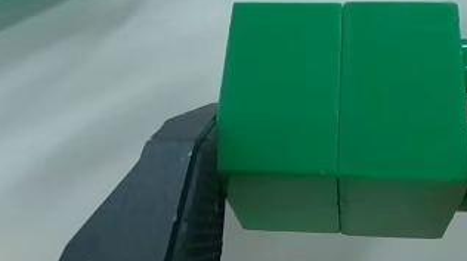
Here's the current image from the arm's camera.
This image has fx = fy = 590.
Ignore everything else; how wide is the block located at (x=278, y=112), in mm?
19
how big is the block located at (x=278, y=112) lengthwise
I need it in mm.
40
